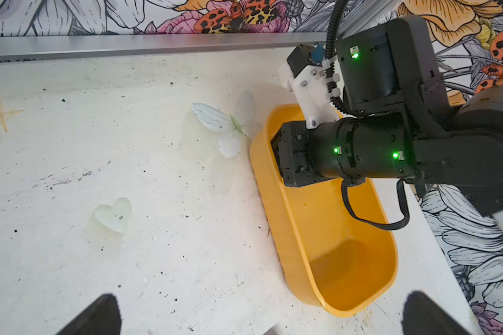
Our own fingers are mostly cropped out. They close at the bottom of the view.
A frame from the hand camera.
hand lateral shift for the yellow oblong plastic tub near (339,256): Right 114 mm.
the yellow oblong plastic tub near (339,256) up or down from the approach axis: Down.
